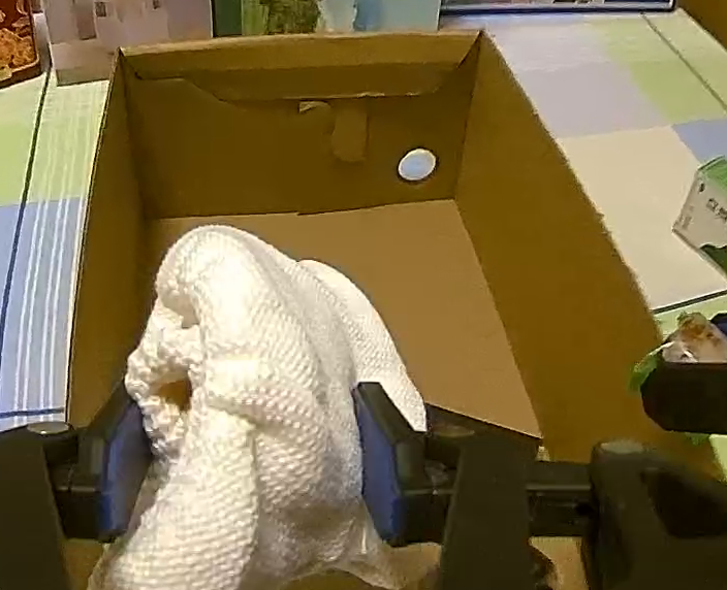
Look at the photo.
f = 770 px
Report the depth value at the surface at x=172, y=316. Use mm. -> The surface at x=172, y=316 sits about 134 mm away.
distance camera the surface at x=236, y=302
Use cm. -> It's 12.7 cm away.
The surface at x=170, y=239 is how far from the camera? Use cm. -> It's 47.1 cm away.
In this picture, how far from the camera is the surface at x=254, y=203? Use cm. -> 48.3 cm.
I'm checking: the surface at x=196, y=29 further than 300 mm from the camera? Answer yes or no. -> Yes.
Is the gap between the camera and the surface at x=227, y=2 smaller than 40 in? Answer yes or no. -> Yes.
